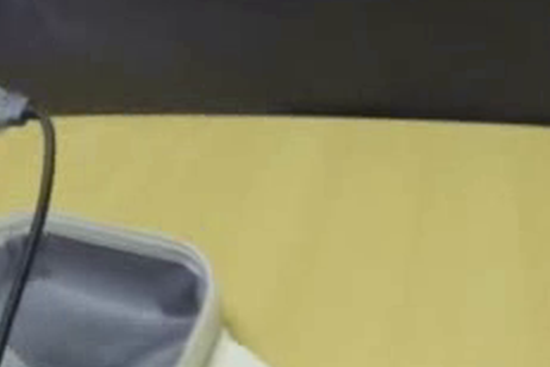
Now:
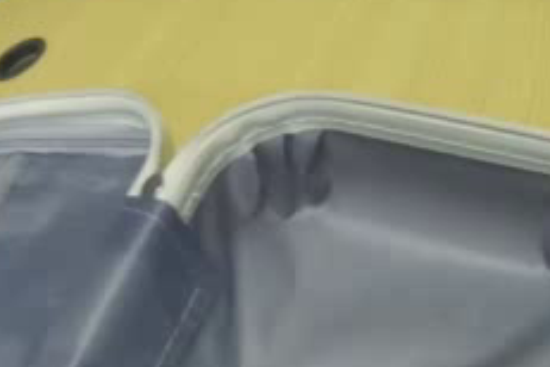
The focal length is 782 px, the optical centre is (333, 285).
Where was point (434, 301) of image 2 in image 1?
[73, 334]
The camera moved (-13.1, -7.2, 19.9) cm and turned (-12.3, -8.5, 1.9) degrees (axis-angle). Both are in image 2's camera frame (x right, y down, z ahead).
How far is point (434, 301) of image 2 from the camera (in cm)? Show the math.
Match in image 1: (73, 334)
Lens distortion: too large to triangulate
Estimated depth ≈ 29.2 cm
